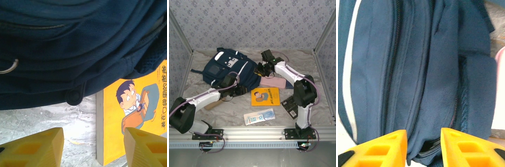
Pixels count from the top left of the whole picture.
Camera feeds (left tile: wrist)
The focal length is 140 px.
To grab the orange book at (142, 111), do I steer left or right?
Right

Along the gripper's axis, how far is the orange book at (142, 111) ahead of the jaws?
Approx. 107 mm

